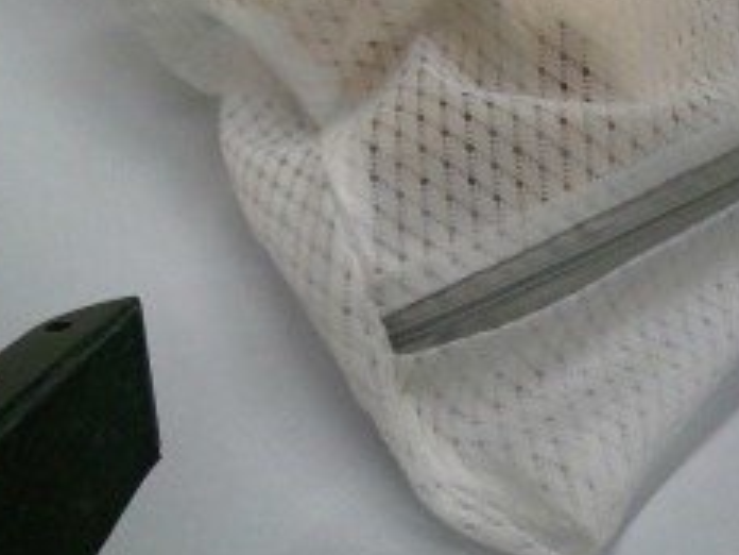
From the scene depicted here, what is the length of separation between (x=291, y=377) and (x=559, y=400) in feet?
0.212

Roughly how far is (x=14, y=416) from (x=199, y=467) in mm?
87

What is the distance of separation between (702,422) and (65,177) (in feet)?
0.640

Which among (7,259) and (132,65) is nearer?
(7,259)

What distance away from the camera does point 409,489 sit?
0.153 metres

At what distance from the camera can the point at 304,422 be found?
161 millimetres

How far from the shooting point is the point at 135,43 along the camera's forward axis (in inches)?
10.91

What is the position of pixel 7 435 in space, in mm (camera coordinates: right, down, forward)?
(-32, 14, 64)

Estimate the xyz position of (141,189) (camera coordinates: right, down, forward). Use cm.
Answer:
(-6.7, -2.6, 21.2)

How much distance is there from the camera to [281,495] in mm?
146

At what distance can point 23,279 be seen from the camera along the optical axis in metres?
0.178

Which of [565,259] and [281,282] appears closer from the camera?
[565,259]

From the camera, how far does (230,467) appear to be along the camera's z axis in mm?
149

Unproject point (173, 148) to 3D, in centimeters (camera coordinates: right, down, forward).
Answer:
(-6.2, -4.1, 23.0)

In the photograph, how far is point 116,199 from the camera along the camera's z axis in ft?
0.678

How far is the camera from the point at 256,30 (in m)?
0.197

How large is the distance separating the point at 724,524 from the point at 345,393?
9.8 cm

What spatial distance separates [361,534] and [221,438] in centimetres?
3.7

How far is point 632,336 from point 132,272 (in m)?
0.127

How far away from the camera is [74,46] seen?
267mm

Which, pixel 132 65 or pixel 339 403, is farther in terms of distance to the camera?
pixel 132 65
